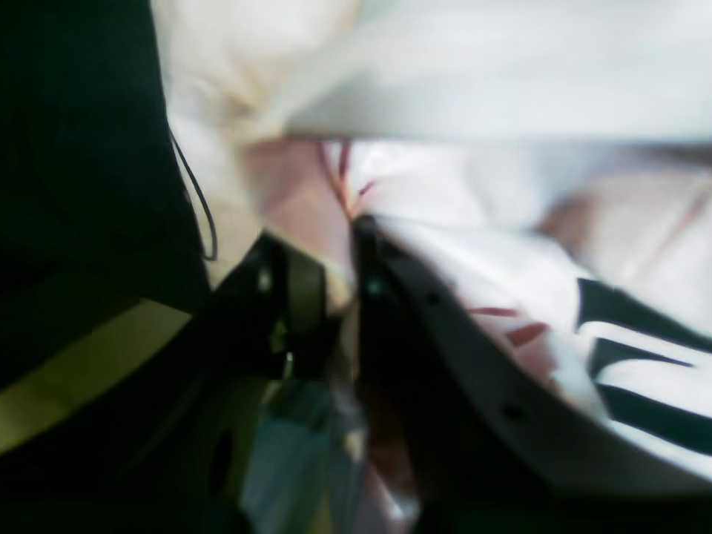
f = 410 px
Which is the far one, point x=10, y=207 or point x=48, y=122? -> point x=10, y=207
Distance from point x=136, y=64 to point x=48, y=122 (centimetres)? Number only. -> 8.4
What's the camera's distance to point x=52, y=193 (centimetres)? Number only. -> 25.2
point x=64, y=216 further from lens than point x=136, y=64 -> Yes
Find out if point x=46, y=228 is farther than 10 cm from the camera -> Yes
